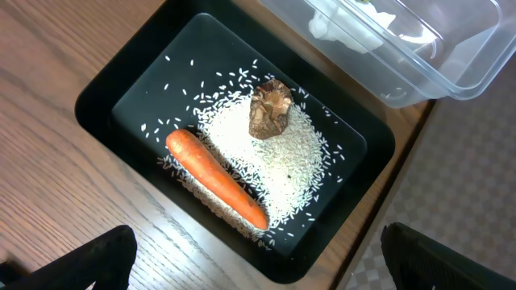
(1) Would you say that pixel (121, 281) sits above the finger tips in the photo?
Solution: no
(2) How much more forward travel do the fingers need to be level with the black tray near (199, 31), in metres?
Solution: 0.250 m
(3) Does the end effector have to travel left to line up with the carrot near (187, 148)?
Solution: yes
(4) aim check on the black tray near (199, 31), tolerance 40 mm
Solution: no
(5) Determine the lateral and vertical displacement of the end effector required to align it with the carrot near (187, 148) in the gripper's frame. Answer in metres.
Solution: left 0.069 m and down 0.041 m
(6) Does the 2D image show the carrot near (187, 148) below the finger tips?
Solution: no
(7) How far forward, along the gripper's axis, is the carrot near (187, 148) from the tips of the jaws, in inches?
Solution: 6.0 in
